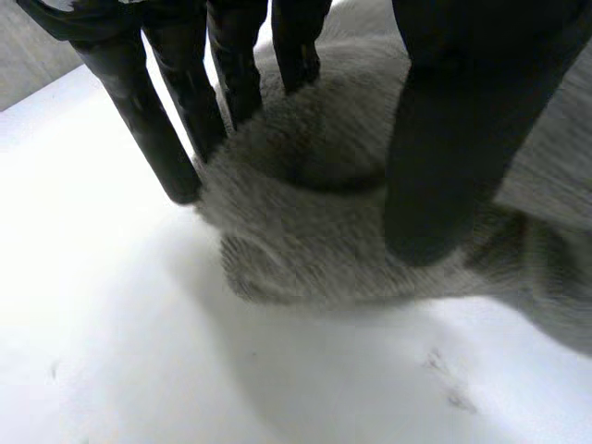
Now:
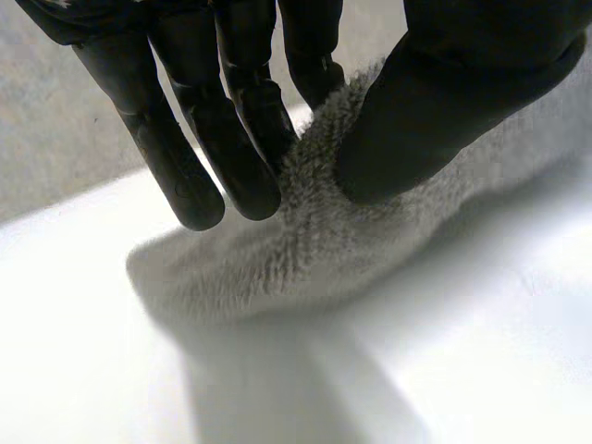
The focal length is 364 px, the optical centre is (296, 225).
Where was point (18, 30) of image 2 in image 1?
out of view
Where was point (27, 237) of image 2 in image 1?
out of view
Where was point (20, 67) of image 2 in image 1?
out of view
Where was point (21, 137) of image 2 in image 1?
out of view
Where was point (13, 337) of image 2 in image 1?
out of view
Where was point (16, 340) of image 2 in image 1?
out of view
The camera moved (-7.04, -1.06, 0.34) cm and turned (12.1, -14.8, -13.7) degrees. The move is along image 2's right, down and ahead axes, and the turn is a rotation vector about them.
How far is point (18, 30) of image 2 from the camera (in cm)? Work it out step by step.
In image 1: out of view, so can't triangulate
Estimated depth: about 48.8 cm
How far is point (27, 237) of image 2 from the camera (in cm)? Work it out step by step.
In image 1: out of view, so can't triangulate
Estimated depth: about 53.7 cm
